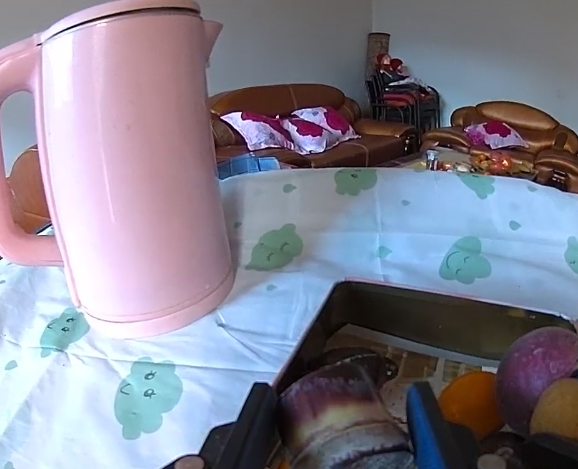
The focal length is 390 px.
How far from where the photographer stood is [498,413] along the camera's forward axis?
137 millimetres

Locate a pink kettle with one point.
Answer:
[133, 169]

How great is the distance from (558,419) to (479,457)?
0.139ft

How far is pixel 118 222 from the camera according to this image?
236 mm

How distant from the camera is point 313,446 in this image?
0.292 ft

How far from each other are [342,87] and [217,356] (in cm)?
417.2

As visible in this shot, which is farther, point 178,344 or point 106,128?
point 178,344

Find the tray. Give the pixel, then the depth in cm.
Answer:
(314, 331), 19.0 cm

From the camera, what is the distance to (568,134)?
2866mm

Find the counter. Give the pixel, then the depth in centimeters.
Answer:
[508,244], 33.4 centimeters

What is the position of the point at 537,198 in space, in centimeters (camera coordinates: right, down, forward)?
(26.7, -4.9, 35.2)

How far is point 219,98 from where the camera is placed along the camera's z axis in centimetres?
265.1

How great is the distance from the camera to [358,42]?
158.96 inches

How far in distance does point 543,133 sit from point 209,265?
377.0cm

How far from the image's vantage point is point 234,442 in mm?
81

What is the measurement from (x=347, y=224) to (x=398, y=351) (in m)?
0.161

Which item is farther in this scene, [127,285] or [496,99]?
[496,99]

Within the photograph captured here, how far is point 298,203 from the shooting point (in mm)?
375

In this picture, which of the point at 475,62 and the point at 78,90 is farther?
the point at 475,62

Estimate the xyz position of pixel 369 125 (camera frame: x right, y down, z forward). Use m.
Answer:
(0.718, -1.028, 3.411)
